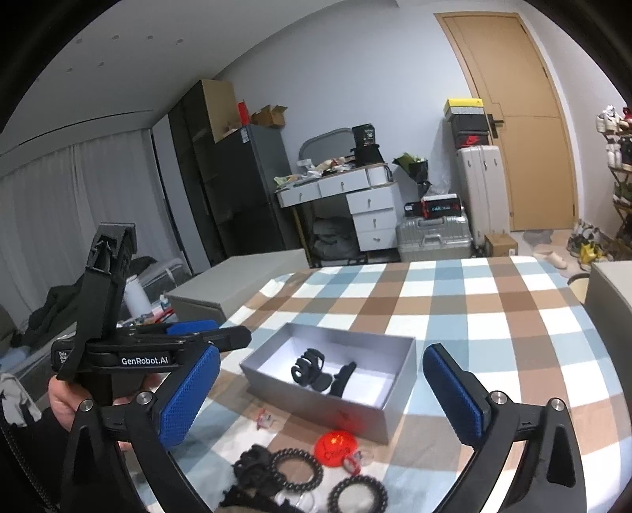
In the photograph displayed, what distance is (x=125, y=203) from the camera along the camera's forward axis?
2.386 metres

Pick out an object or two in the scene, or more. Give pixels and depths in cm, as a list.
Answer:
- red disc (336, 444): 19.5 cm
- grey box (316, 407): 21.3 cm

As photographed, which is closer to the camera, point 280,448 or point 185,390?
point 185,390

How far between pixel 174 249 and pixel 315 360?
11.430 feet

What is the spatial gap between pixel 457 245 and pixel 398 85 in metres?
1.464

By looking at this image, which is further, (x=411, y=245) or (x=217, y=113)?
(x=217, y=113)

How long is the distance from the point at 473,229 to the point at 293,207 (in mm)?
1488

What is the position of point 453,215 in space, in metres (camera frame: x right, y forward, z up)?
(0.779, 1.273, 0.349)

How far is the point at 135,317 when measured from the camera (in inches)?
39.65

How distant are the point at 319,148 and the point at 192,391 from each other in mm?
2305

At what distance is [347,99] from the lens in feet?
5.838

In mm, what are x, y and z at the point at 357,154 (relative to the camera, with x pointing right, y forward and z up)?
(260, 1647, 896)

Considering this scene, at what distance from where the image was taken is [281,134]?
7.219ft

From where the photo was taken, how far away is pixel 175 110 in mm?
2079

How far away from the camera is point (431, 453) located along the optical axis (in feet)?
0.524

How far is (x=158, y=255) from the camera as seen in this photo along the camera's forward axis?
285.3cm

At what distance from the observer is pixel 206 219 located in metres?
2.585

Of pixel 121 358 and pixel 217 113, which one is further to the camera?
pixel 217 113
